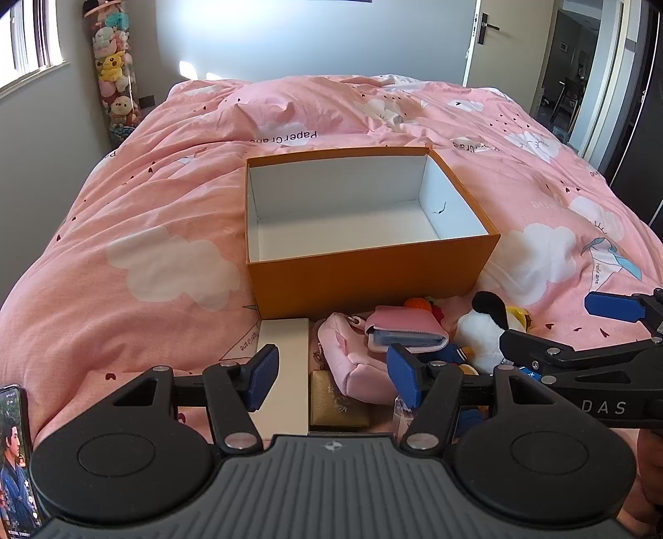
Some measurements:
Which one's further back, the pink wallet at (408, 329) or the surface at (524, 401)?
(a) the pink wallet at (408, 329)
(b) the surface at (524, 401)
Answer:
(a)
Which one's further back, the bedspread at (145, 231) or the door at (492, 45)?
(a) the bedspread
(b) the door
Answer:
(b)
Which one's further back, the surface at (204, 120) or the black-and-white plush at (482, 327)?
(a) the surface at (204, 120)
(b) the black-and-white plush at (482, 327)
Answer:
(a)
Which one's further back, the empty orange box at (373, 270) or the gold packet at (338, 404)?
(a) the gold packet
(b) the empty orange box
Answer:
(b)
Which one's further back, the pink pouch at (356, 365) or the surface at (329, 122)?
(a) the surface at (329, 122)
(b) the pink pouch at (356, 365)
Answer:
(a)
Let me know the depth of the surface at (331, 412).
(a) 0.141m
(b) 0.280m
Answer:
(b)
